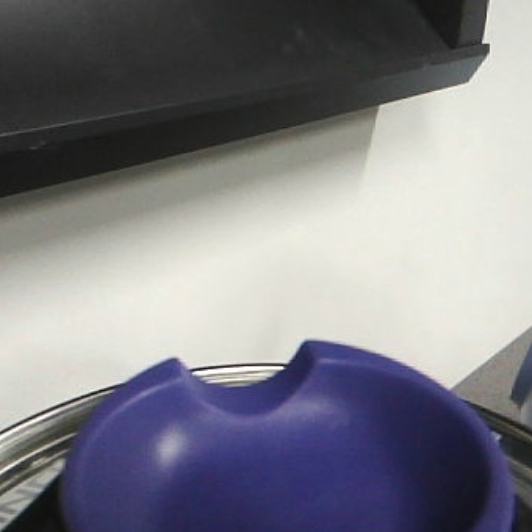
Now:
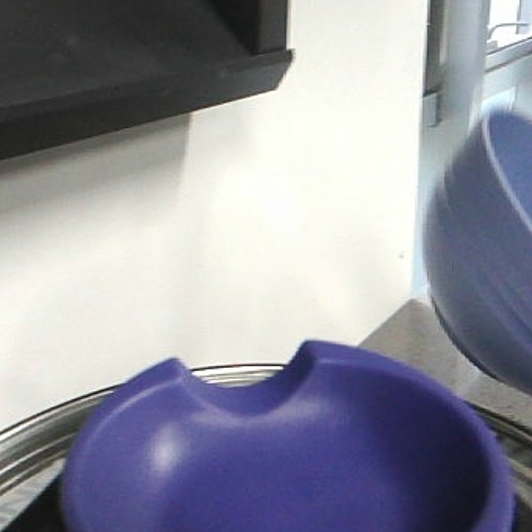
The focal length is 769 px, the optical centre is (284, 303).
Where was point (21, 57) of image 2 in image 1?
[260, 48]
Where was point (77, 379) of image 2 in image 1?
[264, 350]
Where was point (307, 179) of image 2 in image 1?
[477, 173]
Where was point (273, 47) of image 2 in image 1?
[470, 41]
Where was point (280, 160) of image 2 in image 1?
[454, 154]
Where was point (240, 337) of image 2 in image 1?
[404, 324]
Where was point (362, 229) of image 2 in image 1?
[524, 226]
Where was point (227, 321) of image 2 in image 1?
[394, 308]
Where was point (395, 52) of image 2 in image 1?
out of view
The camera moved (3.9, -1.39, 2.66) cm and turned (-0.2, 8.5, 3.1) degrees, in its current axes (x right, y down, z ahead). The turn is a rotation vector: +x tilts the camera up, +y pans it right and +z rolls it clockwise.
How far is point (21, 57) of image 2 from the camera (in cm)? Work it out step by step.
Same point in image 1: (260, 48)
Lens distortion: small
With the camera's turn undone = (260, 48) rotated by (0.2, -8.5, -3.1) degrees = (130, 45)
Shift in x = 130 - 21 = 109 px
Pixels from centre = 130 - 284 = -154 px
Depth = (focal length · move right - pixels from centre · move ahead) / shift = (769 · 3.9 - (-154) · 2.66) / 109 = (2999.1 - (-409.64)) / 109 = 3408.74 / 109 = 31.3 cm
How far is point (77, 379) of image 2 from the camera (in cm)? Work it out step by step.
Same point in image 1: (264, 350)
Lens distortion: small
With the camera's turn undone = (264, 350) rotated by (0.2, -8.5, -3.1) degrees = (151, 352)
Shift in x = 151 - 77 = 74 px
Pixels from centre = 151 - 284 = -133 px
Depth = (focal length · move right - pixels from centre · move ahead) / shift = (769 · 3.9 - (-133) · 2.66) / 74 = (2999.1 - (-353.78)) / 74 = 3352.88 / 74 = 45.3 cm
